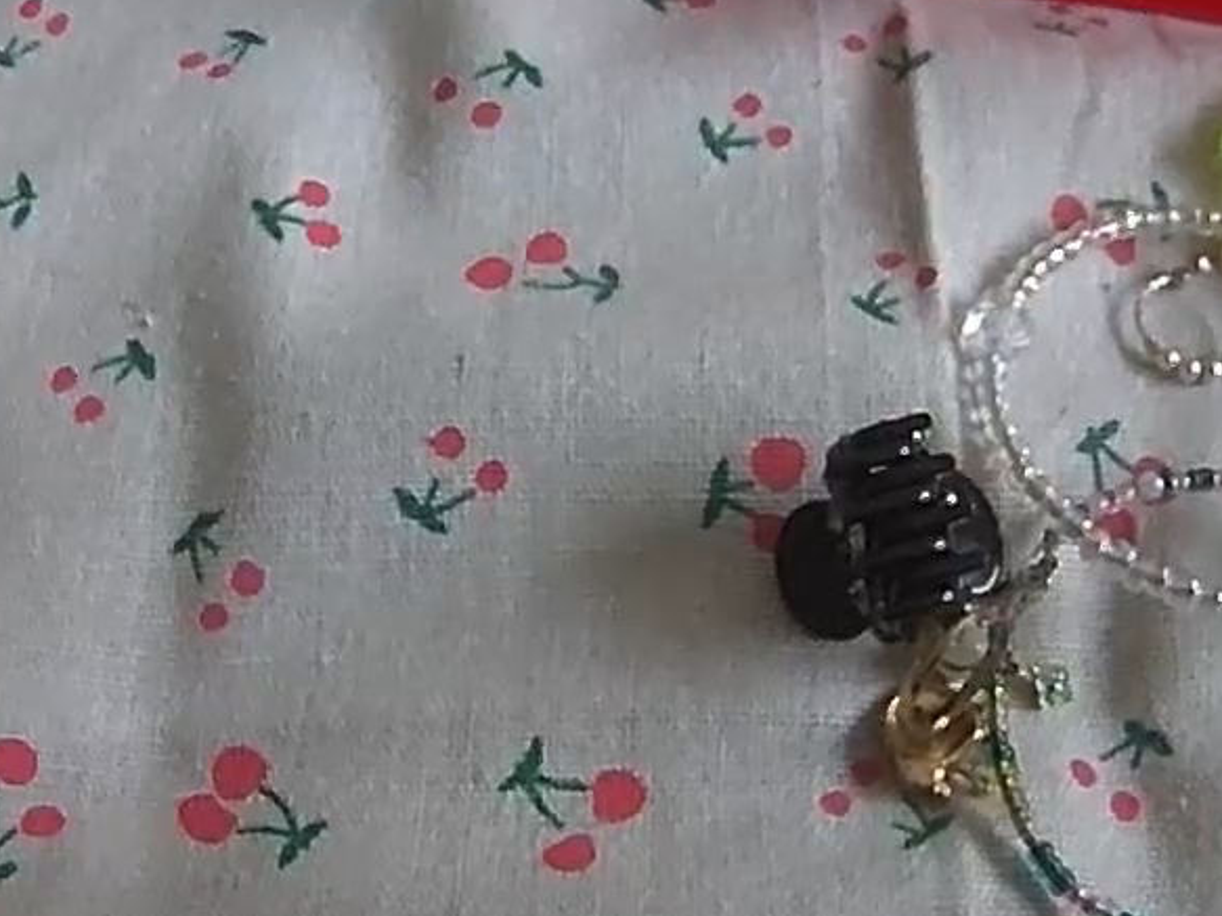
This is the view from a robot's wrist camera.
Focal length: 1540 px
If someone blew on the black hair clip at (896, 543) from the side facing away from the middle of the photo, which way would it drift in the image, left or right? left
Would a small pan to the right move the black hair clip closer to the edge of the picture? no
